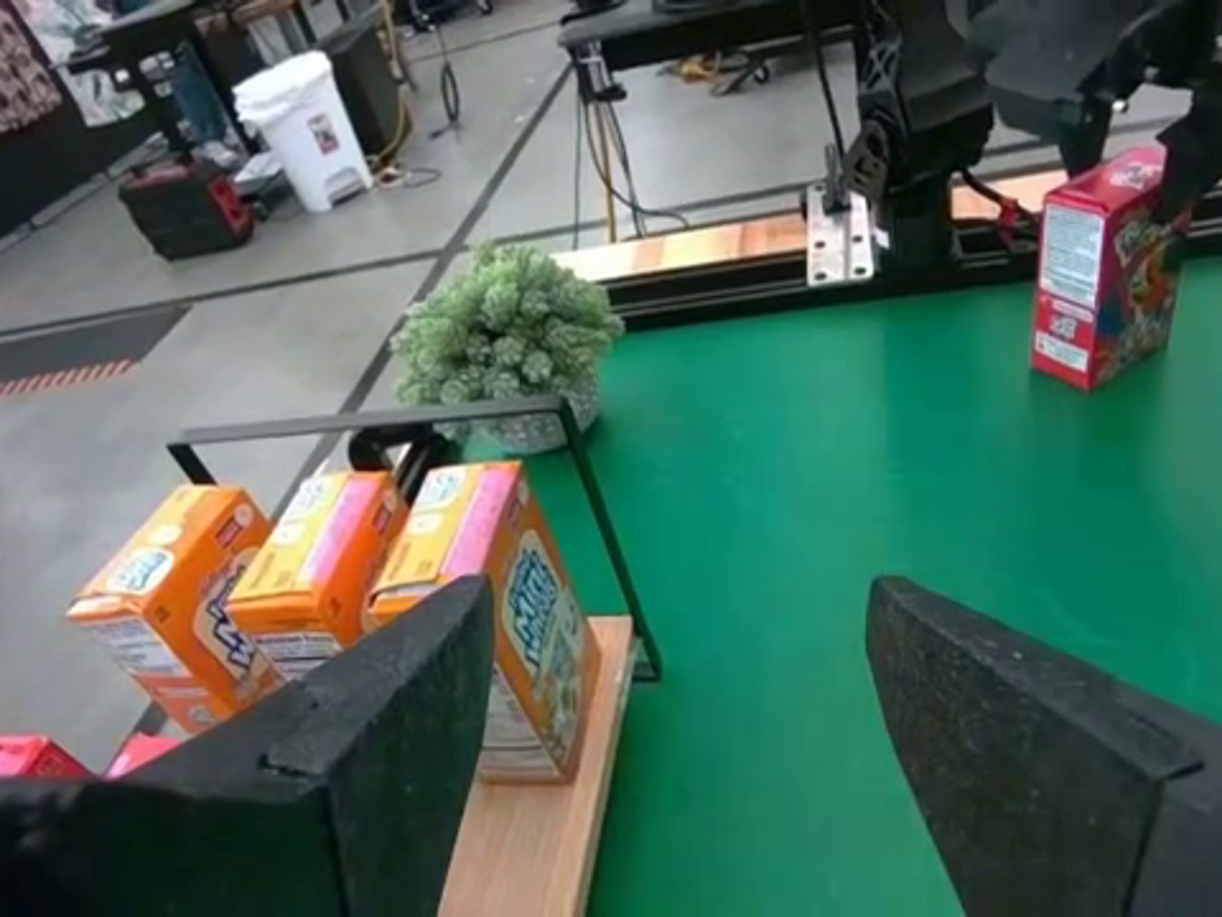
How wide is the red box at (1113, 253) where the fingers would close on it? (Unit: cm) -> 7.9 centimetres
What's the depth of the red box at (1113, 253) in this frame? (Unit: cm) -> I'd say 44.2 centimetres.
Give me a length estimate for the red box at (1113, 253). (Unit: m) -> Best guess, 0.126 metres.
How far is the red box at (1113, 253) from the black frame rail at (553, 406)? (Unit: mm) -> Best guess: 331 millimetres.
